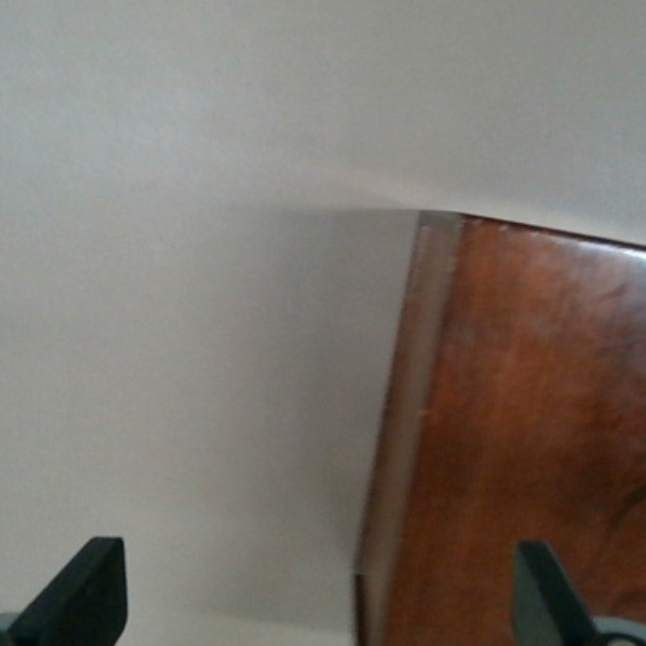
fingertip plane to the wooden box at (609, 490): 21.8 cm.
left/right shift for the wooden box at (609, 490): Right 15.6 cm.
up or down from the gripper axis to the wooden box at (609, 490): Down.
